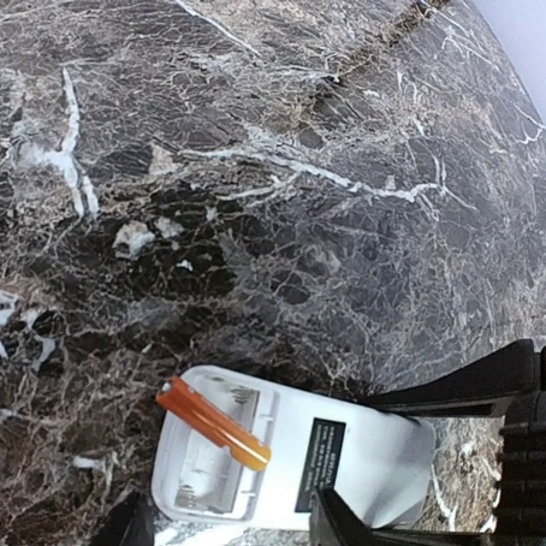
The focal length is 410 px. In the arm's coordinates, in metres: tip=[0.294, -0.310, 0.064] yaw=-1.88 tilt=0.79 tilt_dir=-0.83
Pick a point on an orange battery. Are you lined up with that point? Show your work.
Orange battery: at (176, 396)
Spot straight below the gripper: (179, 480)
Error right in the picture ≈ -0.004 m
Error up in the picture ≈ 0.029 m
Picture right, in the arm's axes = (cos(yaw), sin(yaw)) = (cos(-1.88), sin(-1.88)) = (-0.304, -0.953)
Picture up, in the arm's axes = (-sin(yaw), cos(yaw)) = (0.953, -0.304)
Move = error right · picture right + error up · picture up = -0.004 · (-0.304, -0.953) + 0.029 · (0.953, -0.304) = (0.029, -0.005) m
New position = tip + move = (0.294, -0.310) + (0.029, -0.005) = (0.323, -0.315) m
Distance to move = √(0.029² + (-0.005)²) = 0.029 m
Lined up (within 0.02 m)? 0.029 ≥ 0.02, so no
